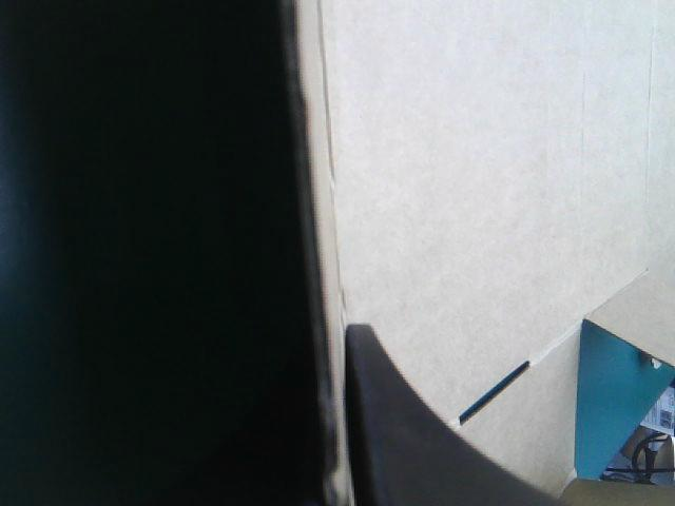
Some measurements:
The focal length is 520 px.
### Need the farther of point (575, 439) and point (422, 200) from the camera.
point (575, 439)

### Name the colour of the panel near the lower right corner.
The panel is teal.

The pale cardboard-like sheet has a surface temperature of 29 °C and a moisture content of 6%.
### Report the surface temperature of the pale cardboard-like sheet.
Its surface temperature is 29 °C.

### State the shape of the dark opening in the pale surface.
Long, narrow and straight

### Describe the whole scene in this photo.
A very dark area fills the left side of the view, bordered by a thin pale edge. To the right is a large off-white, cardboard-like surface with a narrow dark slot in it. At the lower right there is a teal panel, with some dark cables and a label with a barcode beside it.

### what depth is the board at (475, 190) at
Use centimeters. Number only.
20.6

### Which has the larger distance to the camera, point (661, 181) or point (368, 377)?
point (661, 181)

